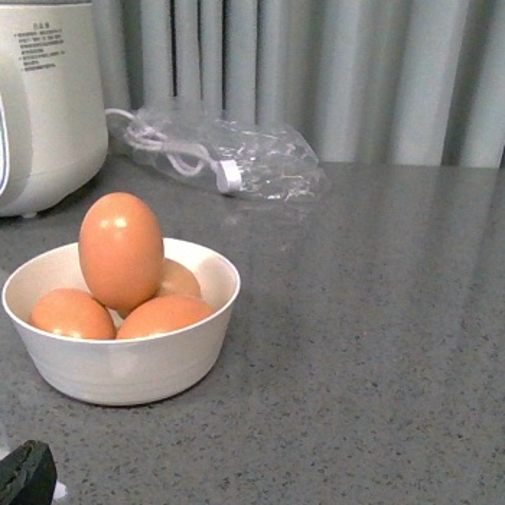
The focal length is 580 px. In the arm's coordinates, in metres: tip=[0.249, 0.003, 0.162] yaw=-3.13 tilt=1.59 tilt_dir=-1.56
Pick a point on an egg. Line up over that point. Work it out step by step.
Egg: pixel (121, 250)
Spot straight below the gripper: below the image
Error right in the image ≈ -0.060 m
Error up in the image ≈ 0.183 m
Image right, in the arm's axes = (cos(yaw), sin(yaw)) = (cos(-3.13), sin(-3.13)) = (-1.000, -0.012)
Image up, in the arm's axes = (-sin(yaw), cos(yaw)) = (0.012, -1.000)
Move = error right × image right + error up × image up = -0.060 × (-1.000, -0.012) + 0.183 × (0.012, -1.000) = (0.062, -0.182) m
Goal = tip + move = (0.249, 0.003) + (0.062, -0.182) = (0.311, -0.179) m
Length of the move = √(0.062² + (-0.182)²) = 0.192 m
Lined up before the move (within 0.02 m)? 0.192 ≥ 0.02, so no
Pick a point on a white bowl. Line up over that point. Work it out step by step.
White bowl: pixel (130, 374)
Spot straight below the gripper: below the image
Error right in the image ≈ -0.053 m
Error up in the image ≈ 0.142 m
Image right, in the arm's axes = (cos(yaw), sin(yaw)) = (cos(-3.13), sin(-3.13)) = (-1.000, -0.012)
Image up, in the arm's axes = (-sin(yaw), cos(yaw)) = (0.012, -1.000)
Move = error right × image right + error up × image up = -0.053 × (-1.000, -0.012) + 0.142 × (0.012, -1.000) = (0.055, -0.141) m
Goal = tip + move = (0.249, 0.003) + (0.055, -0.141) = (0.304, -0.138) m
Length of the move = √(0.055² + (-0.141)²) = 0.151 m
Lined up before the move (within 0.02 m)? 0.151 ≥ 0.02, so no
